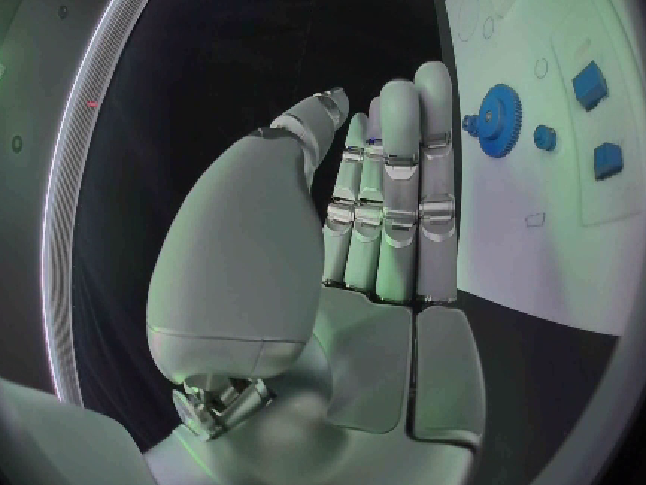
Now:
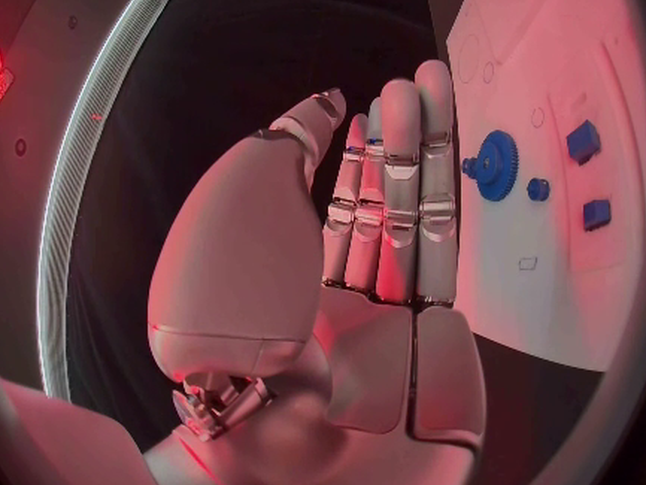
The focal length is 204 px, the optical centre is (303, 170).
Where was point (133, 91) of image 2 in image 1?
[127, 75]
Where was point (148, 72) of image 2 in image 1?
[141, 54]
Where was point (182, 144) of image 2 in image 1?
[178, 121]
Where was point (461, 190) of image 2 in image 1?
[463, 150]
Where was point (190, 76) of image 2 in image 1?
[184, 53]
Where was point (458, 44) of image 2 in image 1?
[457, 3]
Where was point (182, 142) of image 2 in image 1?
[178, 119]
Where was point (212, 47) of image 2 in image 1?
[205, 22]
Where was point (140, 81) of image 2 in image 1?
[134, 63]
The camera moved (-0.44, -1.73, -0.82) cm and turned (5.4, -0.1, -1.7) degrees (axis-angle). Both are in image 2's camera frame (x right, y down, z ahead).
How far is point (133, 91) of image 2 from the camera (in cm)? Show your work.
In image 1: (127, 75)
Lens distortion: too large to triangulate
Depth ≈ 86.8 cm
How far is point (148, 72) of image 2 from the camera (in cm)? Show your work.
In image 1: (141, 54)
Lens distortion: too large to triangulate
Depth ≈ 87.8 cm
